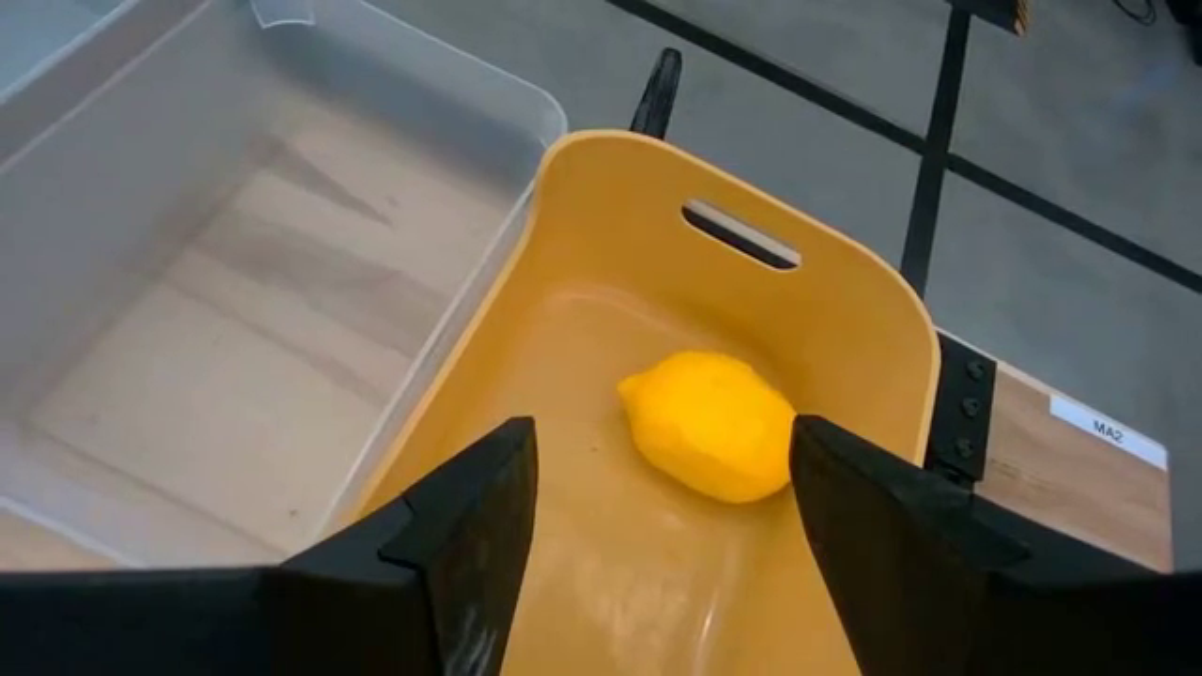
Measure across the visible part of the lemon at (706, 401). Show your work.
Physical span ≈ 5.1 cm
Endpoints: (696, 491), (712, 351)
Apparent span = √((712 − 696)² + (491 − 351)²) = 141 px
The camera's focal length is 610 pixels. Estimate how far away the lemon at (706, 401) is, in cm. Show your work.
Depth = focal length × physical span / apparent span = 610 × 5.1 / 141 = 22.1 cm
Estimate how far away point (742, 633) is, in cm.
20.9
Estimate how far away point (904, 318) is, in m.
0.21
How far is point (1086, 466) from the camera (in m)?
0.29
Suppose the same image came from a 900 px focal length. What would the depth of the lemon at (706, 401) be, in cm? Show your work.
Depth = focal length × physical span / apparent span = 900 × 5.1 / 141 = 32.6 cm
